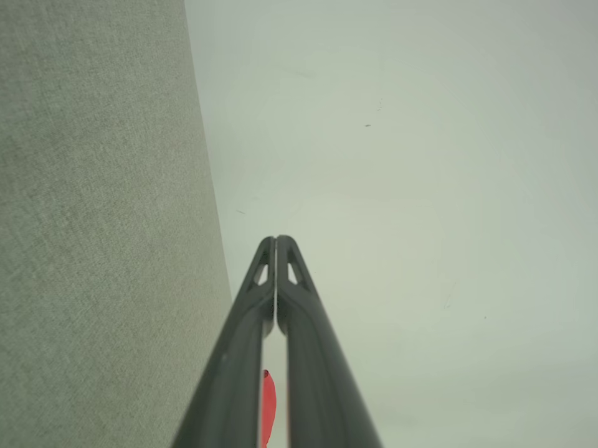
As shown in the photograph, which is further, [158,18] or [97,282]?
[158,18]

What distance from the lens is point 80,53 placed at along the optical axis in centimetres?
16.9

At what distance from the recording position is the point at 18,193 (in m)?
0.13

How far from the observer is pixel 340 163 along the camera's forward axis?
0.54 meters

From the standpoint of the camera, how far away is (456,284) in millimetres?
634

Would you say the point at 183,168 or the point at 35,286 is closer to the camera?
the point at 35,286

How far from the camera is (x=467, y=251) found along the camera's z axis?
0.60 m

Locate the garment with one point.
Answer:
[268, 405]

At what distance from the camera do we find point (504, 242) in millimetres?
599

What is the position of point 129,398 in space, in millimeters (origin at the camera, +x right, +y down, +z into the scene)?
(-134, 139, 218)

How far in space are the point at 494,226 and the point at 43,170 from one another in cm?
66.3

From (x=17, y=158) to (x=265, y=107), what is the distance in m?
0.41

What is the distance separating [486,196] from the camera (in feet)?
1.84

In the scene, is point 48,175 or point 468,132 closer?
point 48,175

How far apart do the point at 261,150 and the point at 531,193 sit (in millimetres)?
480

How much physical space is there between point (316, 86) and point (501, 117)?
301mm

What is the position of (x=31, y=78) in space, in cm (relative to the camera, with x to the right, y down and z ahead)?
(-13.2, -7.3, 13.6)

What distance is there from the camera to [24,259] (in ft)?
0.43
